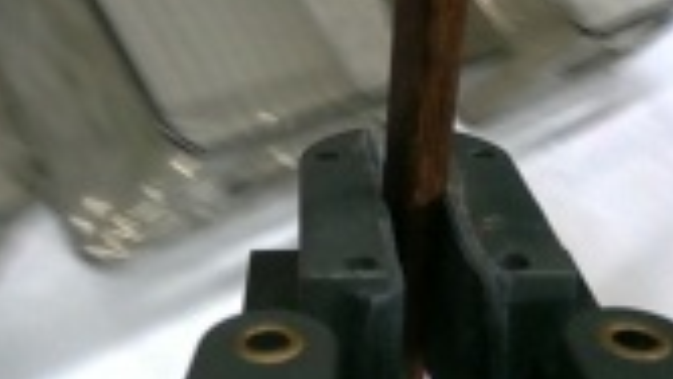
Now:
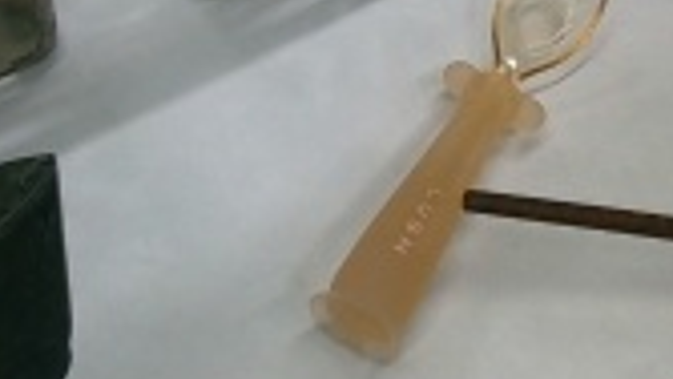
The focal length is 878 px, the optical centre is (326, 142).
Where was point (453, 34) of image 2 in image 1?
hidden
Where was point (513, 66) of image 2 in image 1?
hidden
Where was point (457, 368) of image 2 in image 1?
out of view
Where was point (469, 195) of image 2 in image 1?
out of view
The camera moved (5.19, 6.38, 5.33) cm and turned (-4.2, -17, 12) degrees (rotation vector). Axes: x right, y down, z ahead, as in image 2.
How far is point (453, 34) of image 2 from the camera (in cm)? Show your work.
In image 1: hidden, so can't triangulate
Depth by eye: about 24.0 cm
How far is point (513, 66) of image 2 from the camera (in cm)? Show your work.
In image 1: hidden, so can't triangulate
Depth by eye: about 23.2 cm
